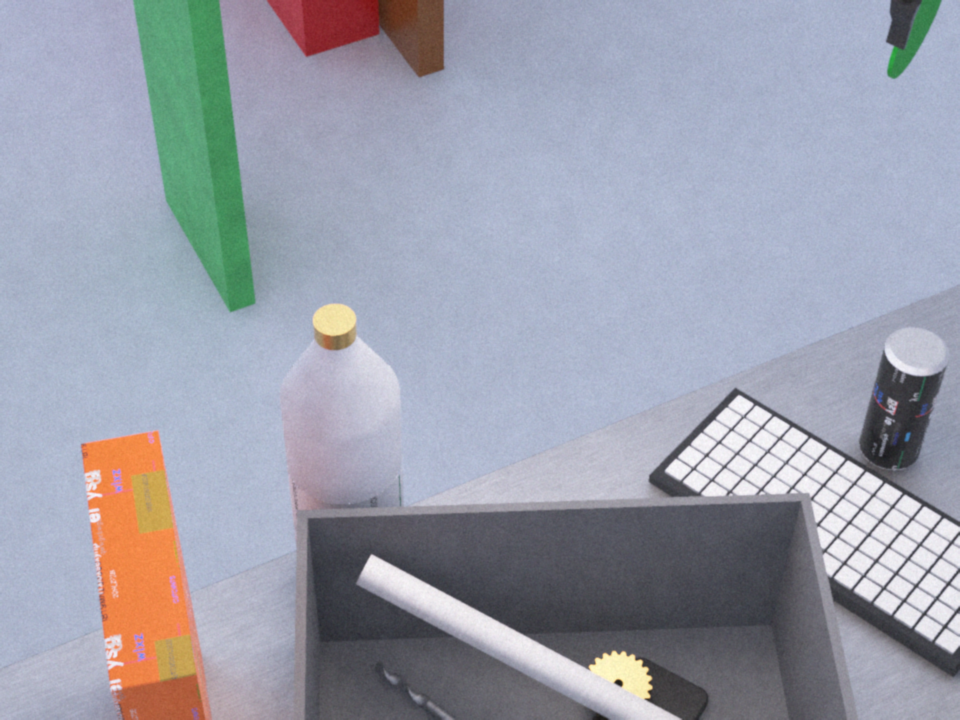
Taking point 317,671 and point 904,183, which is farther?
point 904,183

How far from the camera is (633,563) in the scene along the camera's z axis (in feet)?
4.545

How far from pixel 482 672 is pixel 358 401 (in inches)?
10.89

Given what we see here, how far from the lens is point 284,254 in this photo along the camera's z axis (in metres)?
2.819

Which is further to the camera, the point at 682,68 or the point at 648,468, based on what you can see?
the point at 682,68

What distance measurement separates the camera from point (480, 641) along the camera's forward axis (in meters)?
1.322

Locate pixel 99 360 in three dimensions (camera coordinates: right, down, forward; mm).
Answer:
(-563, 1, 2669)

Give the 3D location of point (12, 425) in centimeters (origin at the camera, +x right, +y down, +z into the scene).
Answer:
(-67.1, 9.4, 258.5)

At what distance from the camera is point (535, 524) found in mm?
1341

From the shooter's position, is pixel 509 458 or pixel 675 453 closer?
pixel 675 453

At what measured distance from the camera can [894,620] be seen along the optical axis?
1.452m

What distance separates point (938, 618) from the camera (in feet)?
4.758

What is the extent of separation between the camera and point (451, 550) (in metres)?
1.360

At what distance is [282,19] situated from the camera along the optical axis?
10.446 feet

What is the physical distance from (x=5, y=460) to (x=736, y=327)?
1090 mm

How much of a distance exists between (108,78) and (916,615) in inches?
80.19

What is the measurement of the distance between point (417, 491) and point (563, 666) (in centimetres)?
120.3

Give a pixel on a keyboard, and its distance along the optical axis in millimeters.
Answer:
(856, 517), 1516 millimeters
